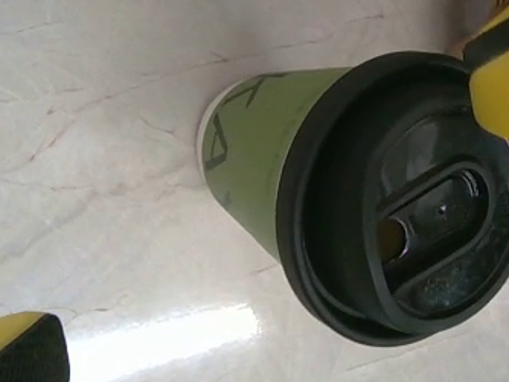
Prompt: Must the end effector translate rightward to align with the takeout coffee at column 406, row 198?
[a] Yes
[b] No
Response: [a]

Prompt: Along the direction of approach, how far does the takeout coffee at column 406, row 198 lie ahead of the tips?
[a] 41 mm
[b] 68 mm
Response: [b]

